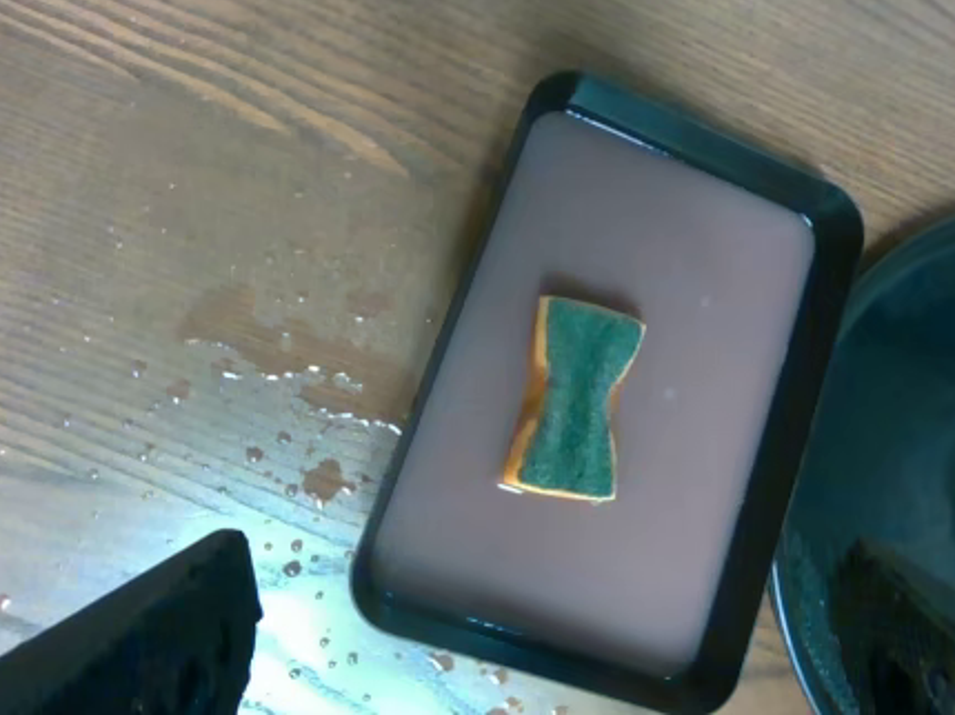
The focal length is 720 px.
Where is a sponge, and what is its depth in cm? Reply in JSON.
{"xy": [587, 336], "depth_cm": 34.8}
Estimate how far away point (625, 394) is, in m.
0.37
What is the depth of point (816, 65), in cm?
42.2
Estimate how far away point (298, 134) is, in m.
0.36
